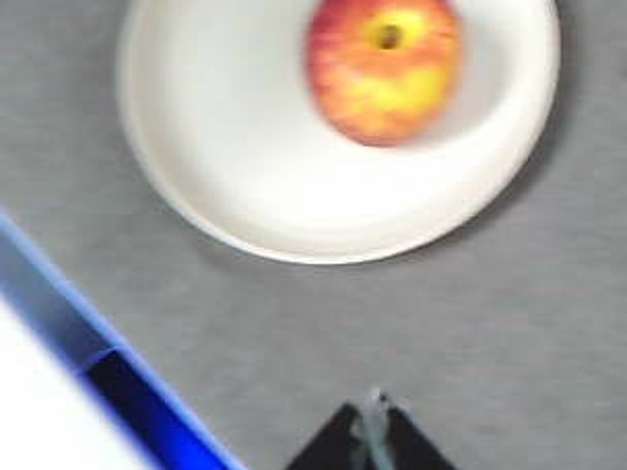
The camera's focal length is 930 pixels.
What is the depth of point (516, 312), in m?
0.42
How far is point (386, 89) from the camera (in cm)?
38.3
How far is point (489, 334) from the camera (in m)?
0.42
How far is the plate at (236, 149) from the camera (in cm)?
43.4
